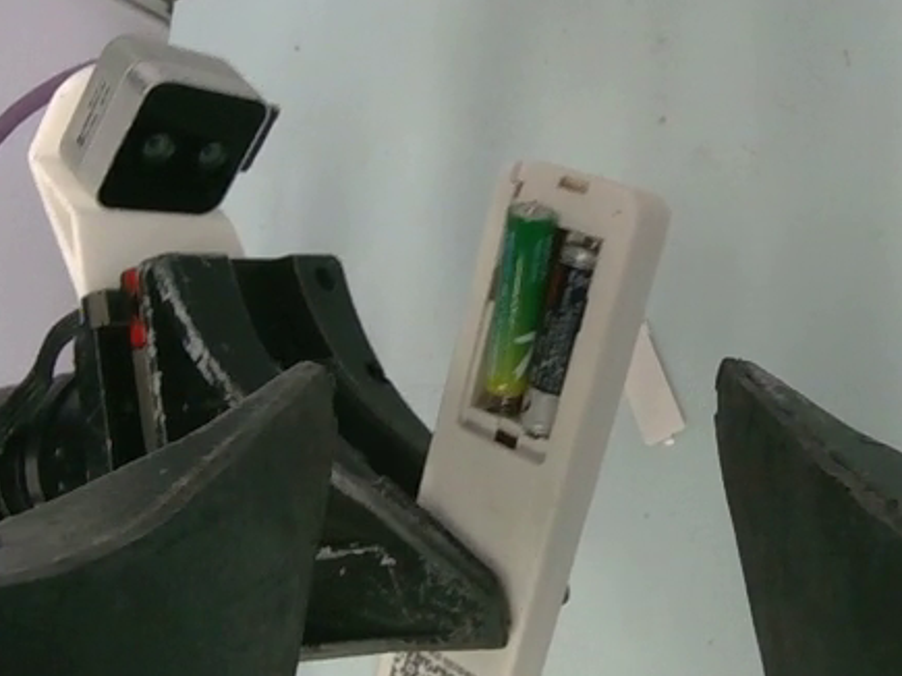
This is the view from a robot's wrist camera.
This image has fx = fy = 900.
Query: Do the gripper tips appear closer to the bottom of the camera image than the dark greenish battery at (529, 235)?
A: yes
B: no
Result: A
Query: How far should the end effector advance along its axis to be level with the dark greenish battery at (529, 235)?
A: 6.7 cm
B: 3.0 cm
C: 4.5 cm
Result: C
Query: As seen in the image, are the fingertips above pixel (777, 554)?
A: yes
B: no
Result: A
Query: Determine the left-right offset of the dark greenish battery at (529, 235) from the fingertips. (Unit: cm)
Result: 0.1 cm to the right
